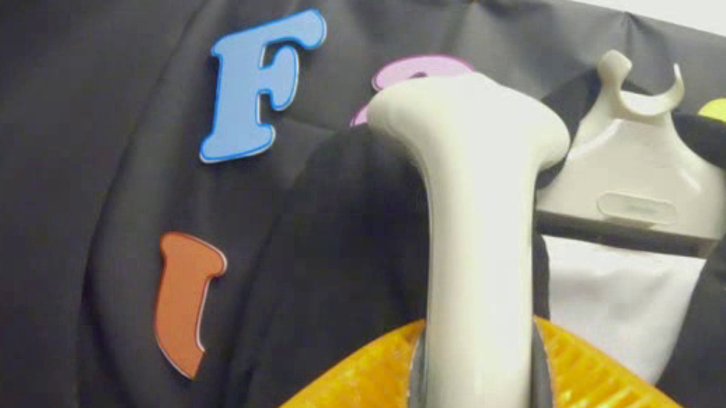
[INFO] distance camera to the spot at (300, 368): 217 millimeters
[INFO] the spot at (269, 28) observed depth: 901 millimeters
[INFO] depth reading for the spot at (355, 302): 227 millimeters
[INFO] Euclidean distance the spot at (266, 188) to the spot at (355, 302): 598 millimeters
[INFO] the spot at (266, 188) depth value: 796 millimeters
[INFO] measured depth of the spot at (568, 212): 234 millimeters
